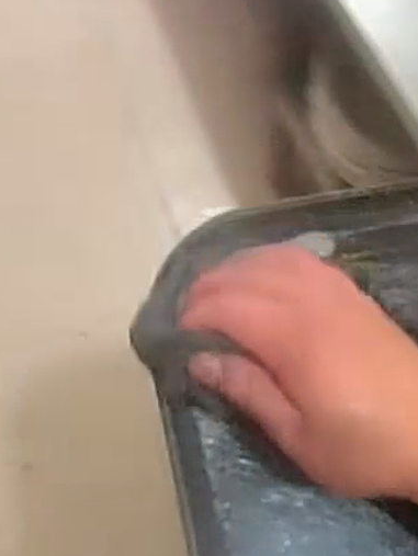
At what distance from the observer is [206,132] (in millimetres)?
2095

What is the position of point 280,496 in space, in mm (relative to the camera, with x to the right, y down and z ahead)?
(37, 107, 395)

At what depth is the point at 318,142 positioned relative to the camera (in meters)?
1.27

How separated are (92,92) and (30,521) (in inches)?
41.14

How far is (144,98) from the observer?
2.01 meters

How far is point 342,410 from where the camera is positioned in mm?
327

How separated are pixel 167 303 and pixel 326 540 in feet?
0.46

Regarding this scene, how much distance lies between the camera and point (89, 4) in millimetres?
2038

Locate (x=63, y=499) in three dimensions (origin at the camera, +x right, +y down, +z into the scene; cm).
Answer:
(-26.9, 41.0, 153.7)

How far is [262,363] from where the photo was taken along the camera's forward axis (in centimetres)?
34.7

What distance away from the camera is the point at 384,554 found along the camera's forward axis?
1.258ft

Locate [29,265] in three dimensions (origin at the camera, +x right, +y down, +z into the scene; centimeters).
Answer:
(-39.9, -3.4, 177.4)

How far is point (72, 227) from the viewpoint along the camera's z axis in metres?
1.84

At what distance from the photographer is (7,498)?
1551 mm
